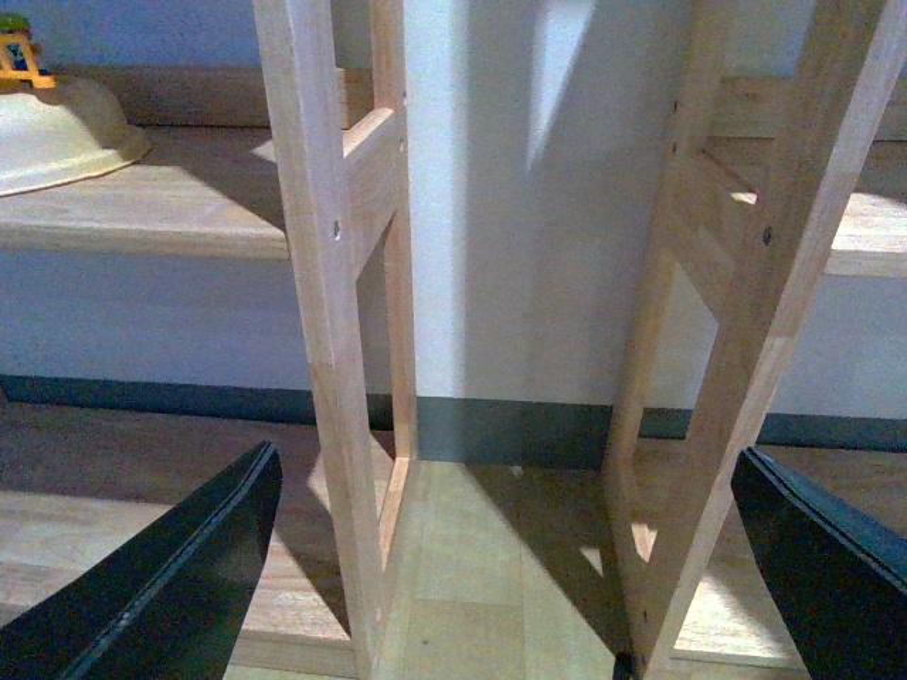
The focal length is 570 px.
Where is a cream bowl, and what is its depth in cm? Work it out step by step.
Pixel: (58, 136)
Endpoints: (55, 87), (78, 180)
Size in the image = sqrt((78 - 55)**2 + (180 - 87)**2) = 96 px
Real size ~ 6.5 cm
Depth = focal length * real size / size in the image = 570 * 6.5 / 96 = 38.6 cm
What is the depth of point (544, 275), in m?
0.62
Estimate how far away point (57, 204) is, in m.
0.35
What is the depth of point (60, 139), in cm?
38.5
